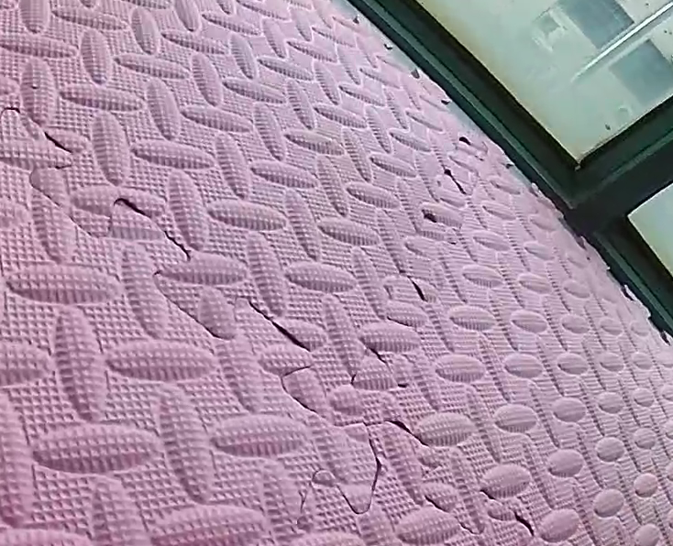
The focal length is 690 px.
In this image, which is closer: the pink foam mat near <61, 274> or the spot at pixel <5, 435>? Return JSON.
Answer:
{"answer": "spot at pixel <5, 435>"}
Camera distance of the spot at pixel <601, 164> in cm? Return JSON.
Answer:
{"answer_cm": 51.0}
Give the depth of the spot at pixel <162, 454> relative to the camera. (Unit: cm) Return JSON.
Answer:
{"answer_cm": 18.4}
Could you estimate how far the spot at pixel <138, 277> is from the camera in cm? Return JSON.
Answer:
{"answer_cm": 21.7}
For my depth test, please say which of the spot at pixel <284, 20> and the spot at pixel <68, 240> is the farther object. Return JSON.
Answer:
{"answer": "spot at pixel <284, 20>"}
